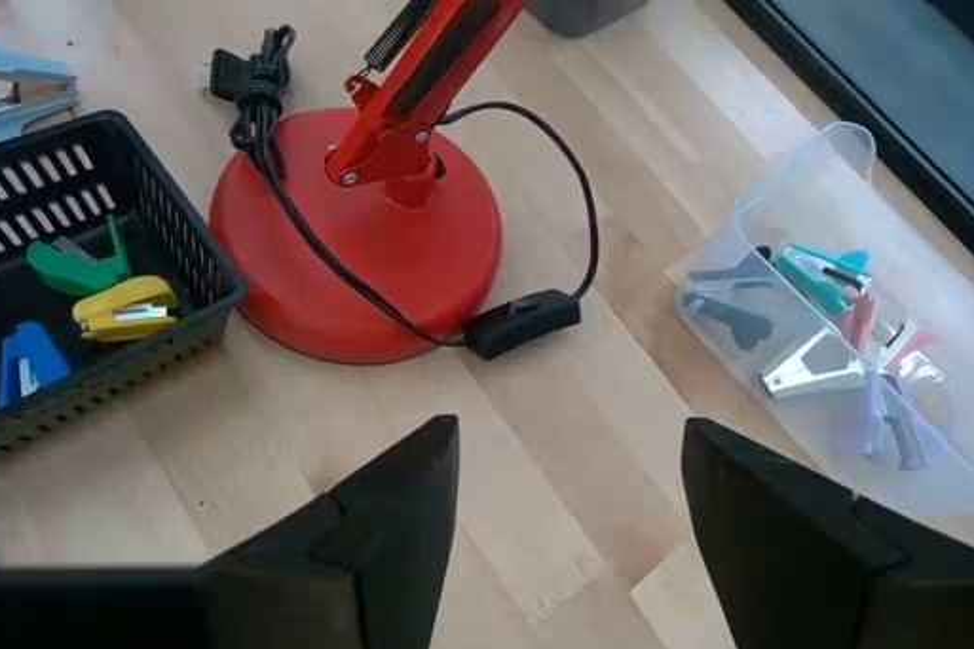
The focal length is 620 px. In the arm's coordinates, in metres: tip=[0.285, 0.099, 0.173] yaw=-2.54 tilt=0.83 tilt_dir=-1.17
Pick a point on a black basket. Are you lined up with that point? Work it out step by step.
Black basket: pixel (35, 188)
Where the gripper would land if lowered straight down: (451, 562)
Error right in the picture ~ -0.195 m
Error up in the picture ~ 0.145 m
Picture right, in the arm's axes = (cos(yaw), sin(yaw)) = (cos(-2.54), sin(-2.54)) = (-0.824, -0.566)
Picture up, in the arm's axes = (-sin(yaw), cos(yaw)) = (0.566, -0.824)
Move = error right * picture right + error up * picture up = -0.195 * (-0.824, -0.566) + 0.145 * (0.566, -0.824) = (0.243, -0.009) m
New position = tip + move = (0.285, 0.099) + (0.243, -0.009) = (0.528, 0.090) m
Distance to move = sqrt(0.243**2 + (-0.009)**2) = 0.243 m
Lined up (within 0.02 m)? 0.243 >= 0.02, so no
